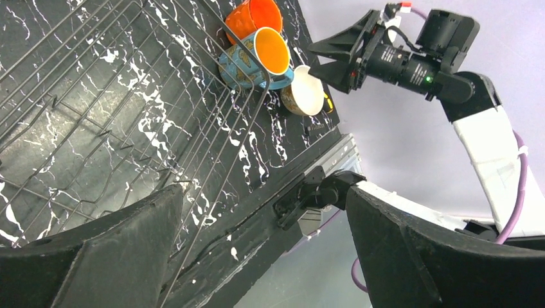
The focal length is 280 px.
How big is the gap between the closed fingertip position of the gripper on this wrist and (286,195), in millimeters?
486

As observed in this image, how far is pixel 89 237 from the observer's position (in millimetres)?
76

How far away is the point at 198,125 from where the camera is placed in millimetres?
502

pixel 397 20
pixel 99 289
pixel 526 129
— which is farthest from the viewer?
pixel 526 129

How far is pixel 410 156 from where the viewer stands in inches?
30.09

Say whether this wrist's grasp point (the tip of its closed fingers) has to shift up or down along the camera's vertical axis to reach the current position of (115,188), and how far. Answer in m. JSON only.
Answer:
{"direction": "down", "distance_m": 0.029}

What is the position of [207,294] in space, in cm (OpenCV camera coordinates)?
(-10.5, 24.4, 48.6)

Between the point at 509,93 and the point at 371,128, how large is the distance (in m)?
0.308

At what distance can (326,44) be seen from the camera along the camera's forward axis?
0.460 metres

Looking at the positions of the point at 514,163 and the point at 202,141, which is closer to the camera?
the point at 514,163

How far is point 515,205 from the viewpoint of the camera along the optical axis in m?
0.377

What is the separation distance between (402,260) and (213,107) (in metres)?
0.480

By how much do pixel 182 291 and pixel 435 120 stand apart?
2.221ft

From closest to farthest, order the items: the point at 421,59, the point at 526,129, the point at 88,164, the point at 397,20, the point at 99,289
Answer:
the point at 99,289 → the point at 88,164 → the point at 421,59 → the point at 397,20 → the point at 526,129

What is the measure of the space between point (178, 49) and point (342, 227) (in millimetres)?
619

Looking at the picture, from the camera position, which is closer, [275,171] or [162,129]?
[162,129]

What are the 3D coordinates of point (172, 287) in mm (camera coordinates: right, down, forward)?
(-154, 212, 447)

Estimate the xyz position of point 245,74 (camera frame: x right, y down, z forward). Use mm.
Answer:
(-39, -145, 490)

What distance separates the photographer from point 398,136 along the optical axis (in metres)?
0.757

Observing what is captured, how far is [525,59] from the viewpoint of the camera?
528mm

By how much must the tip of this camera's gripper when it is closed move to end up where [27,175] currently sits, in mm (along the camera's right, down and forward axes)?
(-291, 5, 185)

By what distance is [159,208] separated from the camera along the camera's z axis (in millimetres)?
115

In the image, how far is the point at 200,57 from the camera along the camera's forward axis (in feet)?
1.690

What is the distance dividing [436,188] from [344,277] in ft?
1.167

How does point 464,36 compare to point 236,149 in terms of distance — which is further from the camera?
point 236,149

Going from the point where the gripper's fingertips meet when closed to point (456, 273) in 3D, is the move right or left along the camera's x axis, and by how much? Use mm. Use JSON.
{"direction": "right", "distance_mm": 45}

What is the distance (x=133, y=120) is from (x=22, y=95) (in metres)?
0.131
